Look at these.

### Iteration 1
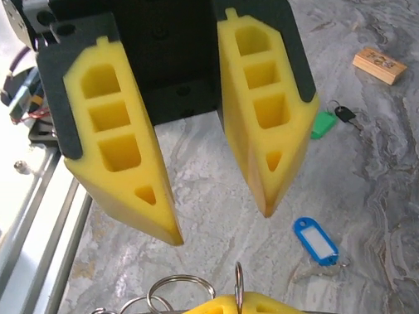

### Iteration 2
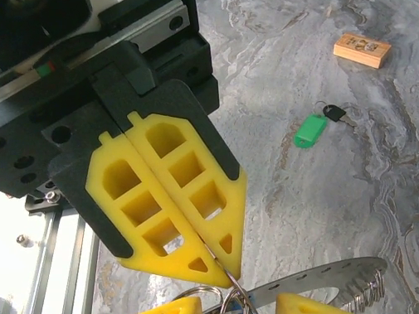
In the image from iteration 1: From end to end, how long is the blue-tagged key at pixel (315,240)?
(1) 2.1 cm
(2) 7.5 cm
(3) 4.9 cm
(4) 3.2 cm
3

